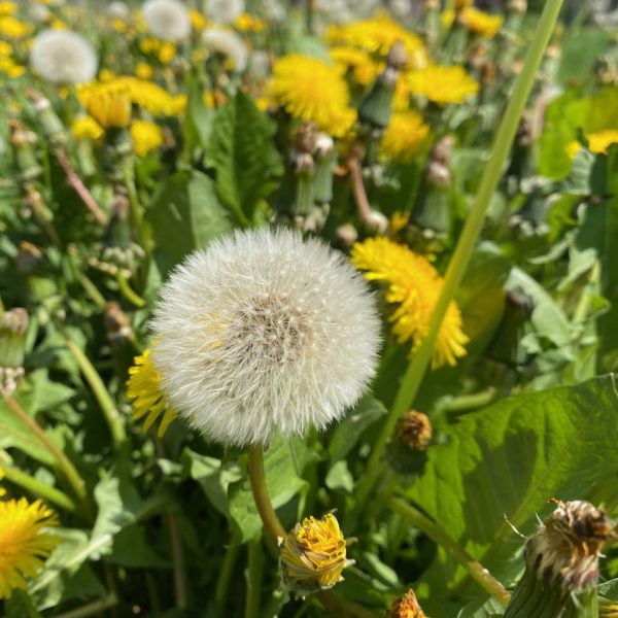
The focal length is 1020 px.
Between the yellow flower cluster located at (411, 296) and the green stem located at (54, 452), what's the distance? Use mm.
98 mm

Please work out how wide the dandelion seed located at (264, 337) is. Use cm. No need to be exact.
4 cm

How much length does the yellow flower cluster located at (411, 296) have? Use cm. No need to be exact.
4 cm

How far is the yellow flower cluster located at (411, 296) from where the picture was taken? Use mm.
254 mm

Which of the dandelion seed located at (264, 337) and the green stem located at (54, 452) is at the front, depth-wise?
the dandelion seed

